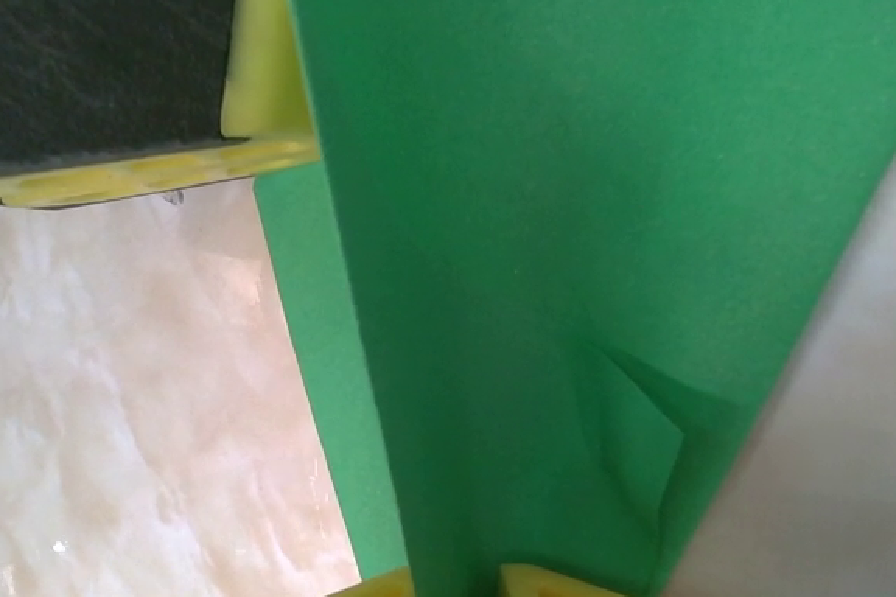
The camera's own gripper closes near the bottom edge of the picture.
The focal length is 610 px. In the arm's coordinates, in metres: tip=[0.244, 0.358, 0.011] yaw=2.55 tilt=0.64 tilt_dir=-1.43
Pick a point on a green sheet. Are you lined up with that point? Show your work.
Green sheet: pixel (602, 184)
Going straight down, the gripper lands at: (474, 591)
Gap right in the picture ~ 0.021 m
Gap up in the picture ~ 0.059 m
Picture right, in the arm's axes = (cos(yaw), sin(yaw)) = (cos(2.55), sin(2.55)) = (-0.830, 0.558)
Picture up, in the arm's axes = (-sin(yaw), cos(yaw)) = (-0.558, -0.830)
Move = gap right * picture right + gap up * picture up = 0.021 * (-0.830, 0.558) + 0.059 * (-0.558, -0.830) = (-0.050, -0.037) m
New position = tip + move = (0.244, 0.358) + (-0.050, -0.037) = (0.194, 0.321) m
Length of the move = sqrt((-0.050)**2 + (-0.037)**2) = 0.062 m
Lined up (within 0.02 m)? 0.062 >= 0.02, so no
